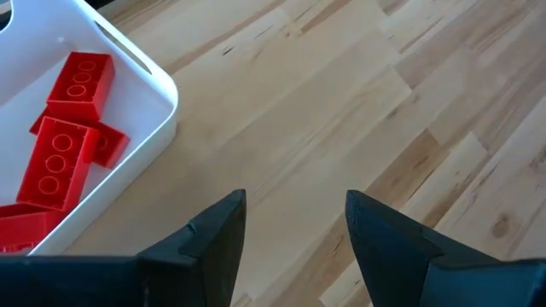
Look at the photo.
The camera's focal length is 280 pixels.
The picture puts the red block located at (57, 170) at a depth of 8.0 inches.
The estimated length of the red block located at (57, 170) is 2.5 inches.
